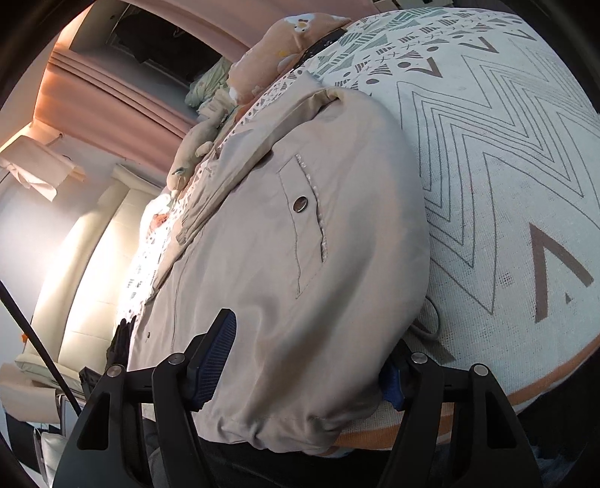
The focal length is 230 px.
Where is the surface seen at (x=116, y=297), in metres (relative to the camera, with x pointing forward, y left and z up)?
(1.015, 1.050, -0.256)

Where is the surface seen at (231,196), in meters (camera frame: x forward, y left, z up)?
(0.358, 0.110, 0.091)

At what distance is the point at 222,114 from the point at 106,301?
1371 mm

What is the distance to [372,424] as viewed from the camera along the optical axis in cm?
9.2

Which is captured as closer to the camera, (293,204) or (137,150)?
(293,204)

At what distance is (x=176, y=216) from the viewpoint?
84.0 cm

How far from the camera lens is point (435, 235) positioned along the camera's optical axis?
0.353ft

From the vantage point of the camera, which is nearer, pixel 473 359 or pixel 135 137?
pixel 473 359

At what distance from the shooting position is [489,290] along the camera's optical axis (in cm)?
7.5

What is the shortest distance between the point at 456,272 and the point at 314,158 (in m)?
0.166

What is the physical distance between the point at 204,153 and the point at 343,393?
1.354m

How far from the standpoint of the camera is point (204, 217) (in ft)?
1.252

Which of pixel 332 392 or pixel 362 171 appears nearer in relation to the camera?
pixel 332 392

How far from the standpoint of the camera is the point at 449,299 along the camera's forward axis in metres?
0.090

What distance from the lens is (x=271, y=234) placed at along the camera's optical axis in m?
0.210

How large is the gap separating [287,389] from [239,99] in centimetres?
108.0

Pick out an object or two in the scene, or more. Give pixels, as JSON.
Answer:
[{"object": "cream sofa", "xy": [86, 270]}]

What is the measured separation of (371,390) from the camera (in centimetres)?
8.5
